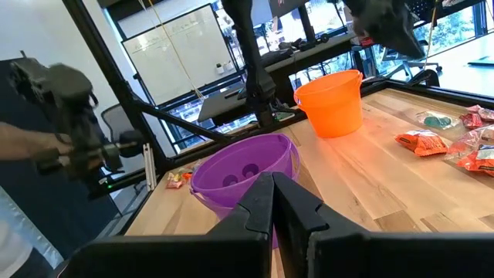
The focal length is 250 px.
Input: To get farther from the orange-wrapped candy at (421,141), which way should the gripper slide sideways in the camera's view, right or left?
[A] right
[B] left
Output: B
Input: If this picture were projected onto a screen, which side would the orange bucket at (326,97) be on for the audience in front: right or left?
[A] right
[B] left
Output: A
